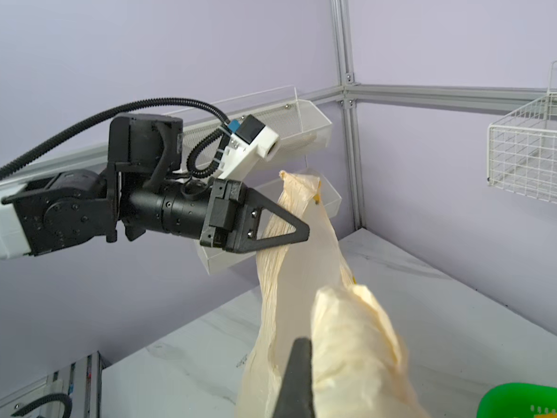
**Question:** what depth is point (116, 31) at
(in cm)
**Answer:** 57.8 cm

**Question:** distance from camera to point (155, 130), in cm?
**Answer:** 33.4 cm

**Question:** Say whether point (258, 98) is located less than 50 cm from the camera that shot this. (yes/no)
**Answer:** no

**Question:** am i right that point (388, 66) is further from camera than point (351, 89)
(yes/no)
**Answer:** no

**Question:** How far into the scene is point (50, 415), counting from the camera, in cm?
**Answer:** 65.5 cm

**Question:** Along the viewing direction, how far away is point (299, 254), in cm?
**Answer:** 35.2 cm

